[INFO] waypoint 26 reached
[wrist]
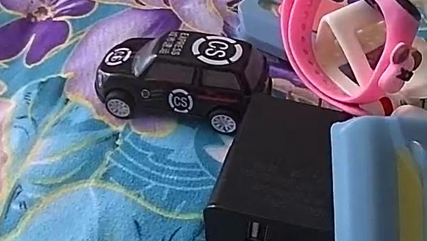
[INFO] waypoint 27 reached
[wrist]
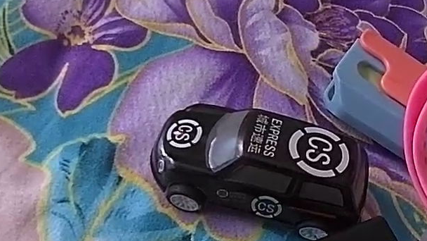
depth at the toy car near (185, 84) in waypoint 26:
15.9 centimetres.
